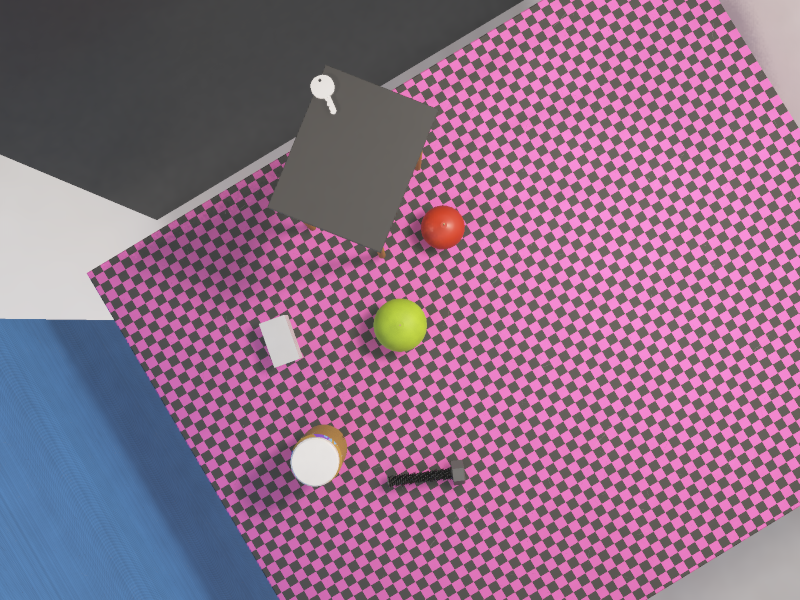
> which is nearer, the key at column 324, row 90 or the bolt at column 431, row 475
key
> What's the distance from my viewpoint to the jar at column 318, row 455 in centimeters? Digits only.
100.3
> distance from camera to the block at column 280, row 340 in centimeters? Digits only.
109.5
